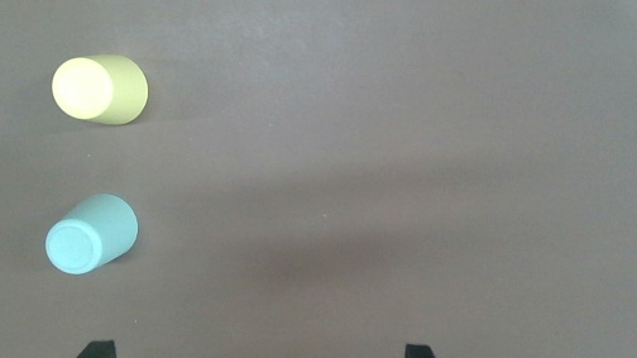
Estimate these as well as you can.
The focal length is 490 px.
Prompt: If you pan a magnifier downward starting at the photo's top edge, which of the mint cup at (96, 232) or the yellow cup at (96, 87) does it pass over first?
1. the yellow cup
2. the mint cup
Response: 1

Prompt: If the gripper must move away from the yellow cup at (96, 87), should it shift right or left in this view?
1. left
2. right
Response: 2

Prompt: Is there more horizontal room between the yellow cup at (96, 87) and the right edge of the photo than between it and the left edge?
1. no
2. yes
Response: 2

